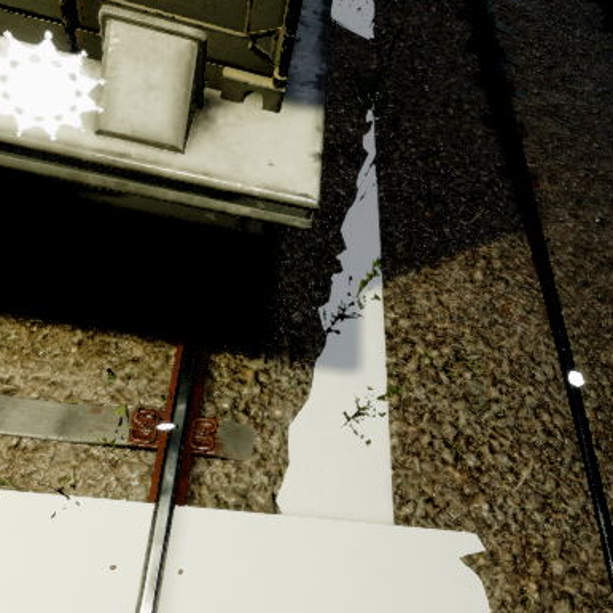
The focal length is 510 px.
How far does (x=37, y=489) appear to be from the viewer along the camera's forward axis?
2473mm

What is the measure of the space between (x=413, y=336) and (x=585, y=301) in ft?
4.87

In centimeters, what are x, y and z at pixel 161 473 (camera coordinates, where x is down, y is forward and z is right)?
(81, 240, -69)

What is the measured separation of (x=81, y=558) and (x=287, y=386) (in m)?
1.39

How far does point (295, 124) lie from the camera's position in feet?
6.35

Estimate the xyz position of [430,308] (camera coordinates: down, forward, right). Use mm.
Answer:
(24, 3551, 870)

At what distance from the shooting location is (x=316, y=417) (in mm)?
3015

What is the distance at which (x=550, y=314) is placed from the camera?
3631mm

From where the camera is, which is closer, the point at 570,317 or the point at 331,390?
the point at 331,390

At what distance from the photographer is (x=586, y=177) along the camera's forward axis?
481 centimetres

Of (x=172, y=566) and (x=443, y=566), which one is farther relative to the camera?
(x=443, y=566)

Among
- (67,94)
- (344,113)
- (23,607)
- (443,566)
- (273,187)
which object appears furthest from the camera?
(344,113)

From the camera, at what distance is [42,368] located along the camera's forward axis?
9.18 ft

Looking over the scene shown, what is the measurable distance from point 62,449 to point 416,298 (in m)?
2.39

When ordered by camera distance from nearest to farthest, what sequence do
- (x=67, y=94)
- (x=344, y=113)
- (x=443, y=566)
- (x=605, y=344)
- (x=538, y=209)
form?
(x=67, y=94)
(x=443, y=566)
(x=605, y=344)
(x=538, y=209)
(x=344, y=113)

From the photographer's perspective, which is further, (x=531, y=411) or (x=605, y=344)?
(x=605, y=344)

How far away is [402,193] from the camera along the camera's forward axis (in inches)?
165

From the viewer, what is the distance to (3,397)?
8.73 ft

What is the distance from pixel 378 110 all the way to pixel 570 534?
368cm

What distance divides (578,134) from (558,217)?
142 cm

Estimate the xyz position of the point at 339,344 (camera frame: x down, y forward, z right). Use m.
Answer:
(0.26, 3.36, 0.22)

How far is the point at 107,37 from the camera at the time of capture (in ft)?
5.37

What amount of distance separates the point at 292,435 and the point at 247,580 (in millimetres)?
831
